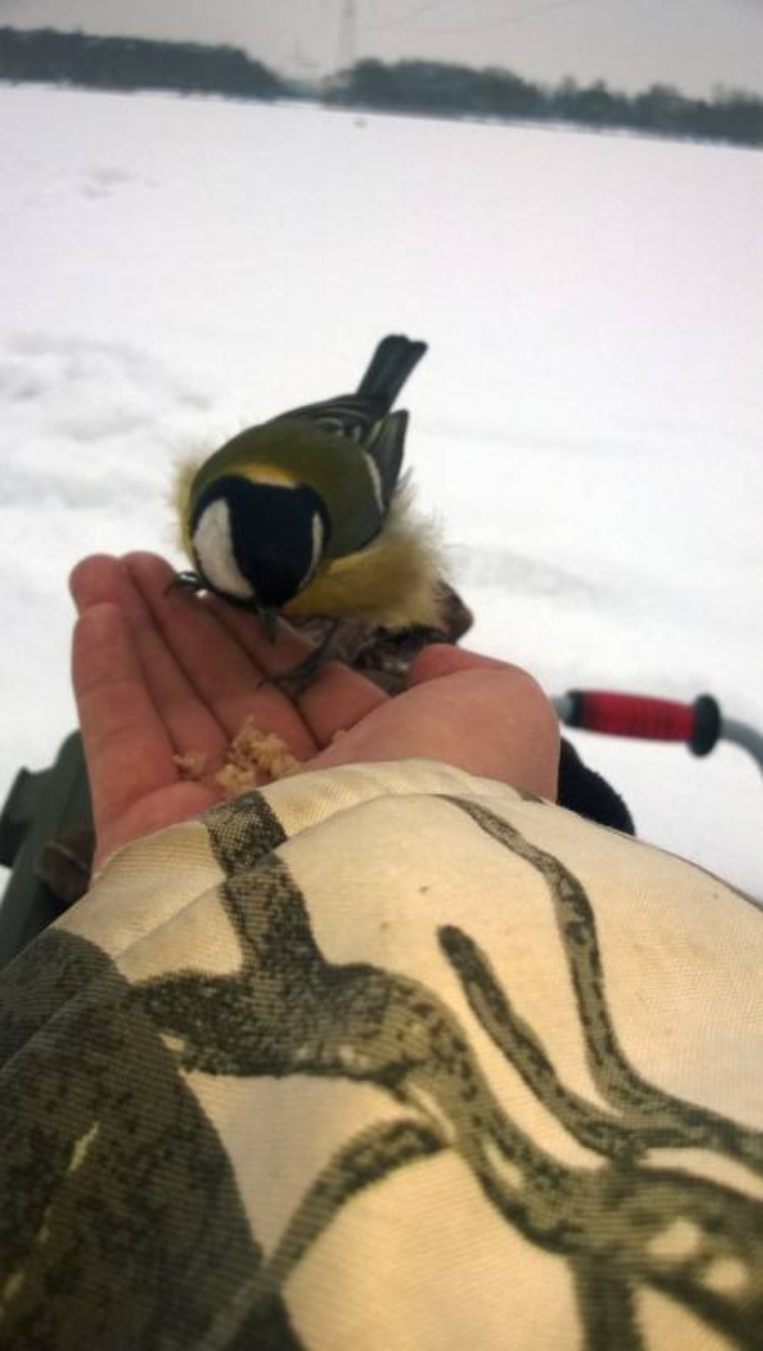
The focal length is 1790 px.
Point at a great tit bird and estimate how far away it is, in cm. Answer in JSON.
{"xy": [316, 510], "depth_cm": 39.7}
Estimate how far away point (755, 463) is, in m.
0.523
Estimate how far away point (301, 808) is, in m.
0.231
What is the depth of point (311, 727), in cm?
35.4
